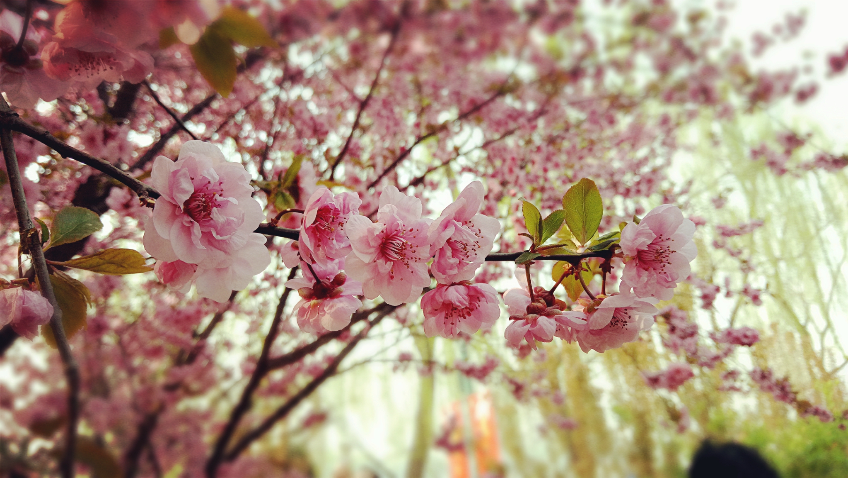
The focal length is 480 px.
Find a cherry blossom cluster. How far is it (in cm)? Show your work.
Position in the image: (399, 255)
Endpoints: (148, 222), (670, 294)
Size in pixels = √((670 − 148)² + (294 − 222)²) = 527 px
Physical size ≈ 17.0 cm
Distance from the camera = focal length × physical size ÷ size in pixels = 480 × 17.0 ÷ 527 = 15.5 cm
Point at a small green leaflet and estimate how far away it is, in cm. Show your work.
Position in the image: (110, 262)
Endpoints: (58, 262), (153, 268)
Size in pixels = √((153 − 58)² + (268 − 262)²) = 95 px
Physical size ≈ 3.2 cm
Distance from the camera = focal length × physical size ÷ size in pixels = 480 × 3.2 ÷ 95 = 16.2 cm
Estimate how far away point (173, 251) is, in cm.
13.8
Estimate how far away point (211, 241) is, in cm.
14.4
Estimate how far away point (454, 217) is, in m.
0.156
